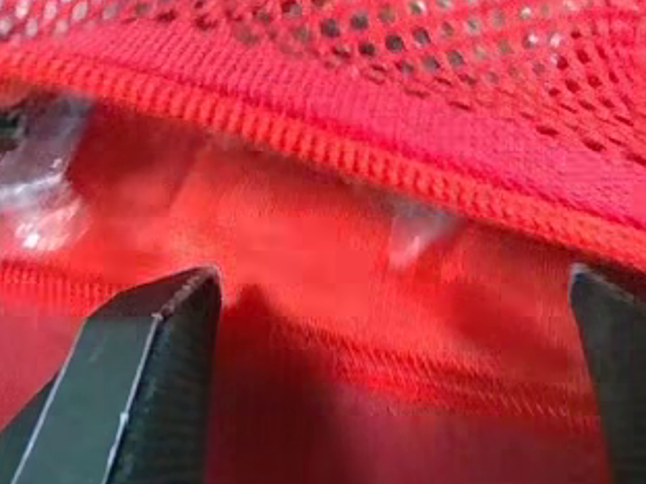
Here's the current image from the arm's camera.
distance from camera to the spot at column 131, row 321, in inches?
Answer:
3.1 in
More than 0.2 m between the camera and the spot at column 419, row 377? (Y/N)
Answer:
N
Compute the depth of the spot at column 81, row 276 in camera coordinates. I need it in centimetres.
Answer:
11.4 cm
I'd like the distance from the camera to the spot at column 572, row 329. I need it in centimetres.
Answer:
10.4 cm
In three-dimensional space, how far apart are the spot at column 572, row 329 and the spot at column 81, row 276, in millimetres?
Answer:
67 mm
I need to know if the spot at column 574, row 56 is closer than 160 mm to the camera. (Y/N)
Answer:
Y
